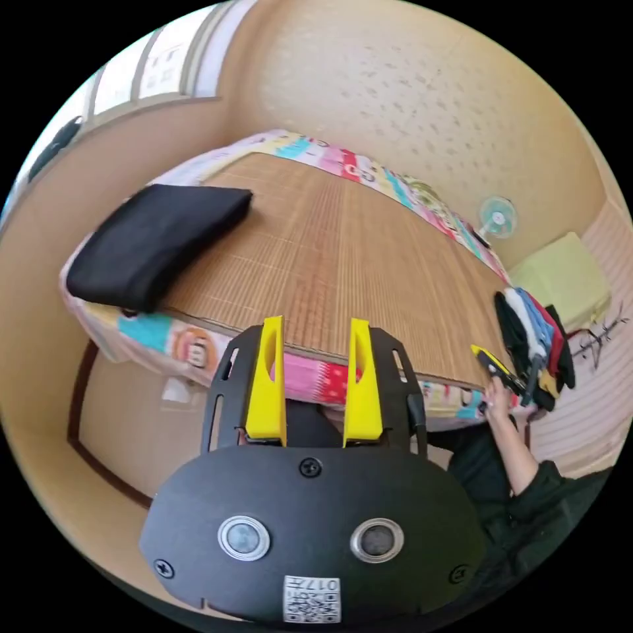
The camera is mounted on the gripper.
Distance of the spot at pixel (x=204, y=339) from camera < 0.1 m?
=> no
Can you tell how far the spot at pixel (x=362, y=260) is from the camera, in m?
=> Somewhere near 0.394 m.
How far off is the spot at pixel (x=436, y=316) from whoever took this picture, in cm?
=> Its depth is about 39.0 cm.
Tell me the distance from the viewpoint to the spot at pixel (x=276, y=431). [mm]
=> The spot at pixel (x=276, y=431) sits about 61 mm away.
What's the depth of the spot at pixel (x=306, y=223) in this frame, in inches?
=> Roughly 16.0 in.
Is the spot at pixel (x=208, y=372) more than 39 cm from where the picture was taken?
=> no
